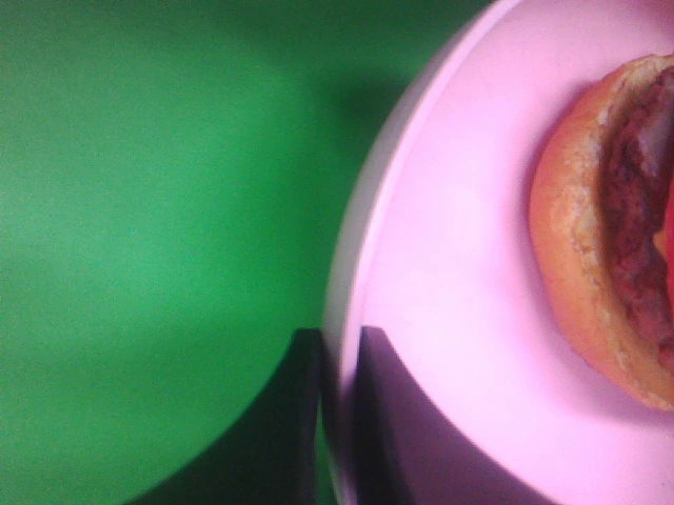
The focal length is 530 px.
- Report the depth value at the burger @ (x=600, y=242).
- I'd estimate 14.3 centimetres.
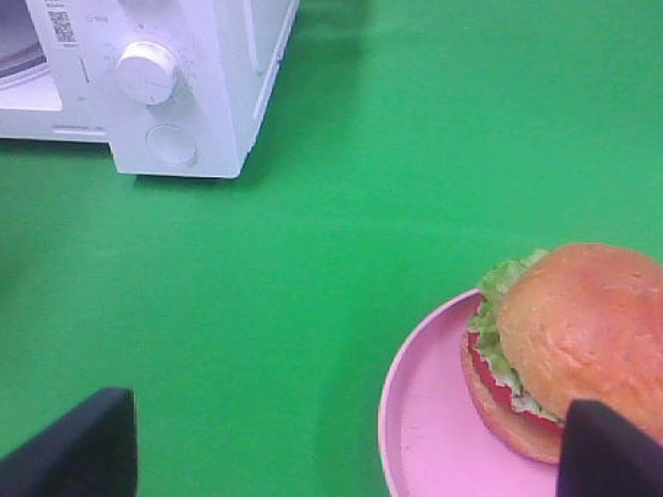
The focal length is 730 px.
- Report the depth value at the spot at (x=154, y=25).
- I'd estimate 46.0 centimetres.
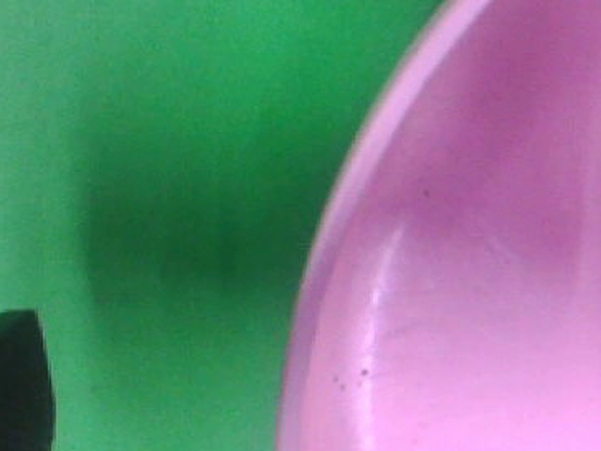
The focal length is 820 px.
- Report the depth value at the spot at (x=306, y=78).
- I'd estimate 13.5 centimetres.
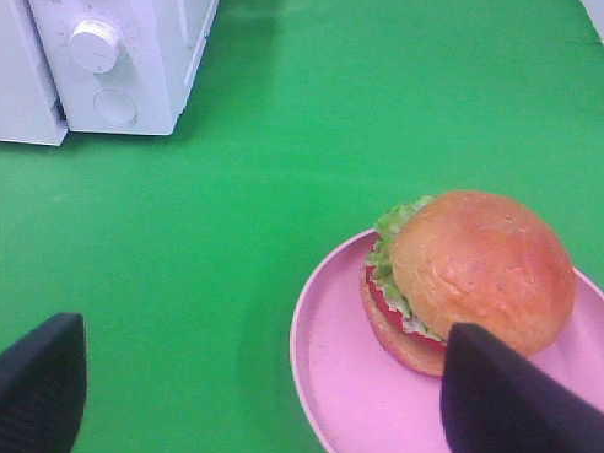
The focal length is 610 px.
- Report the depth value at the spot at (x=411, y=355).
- I'd estimate 37.3 centimetres.
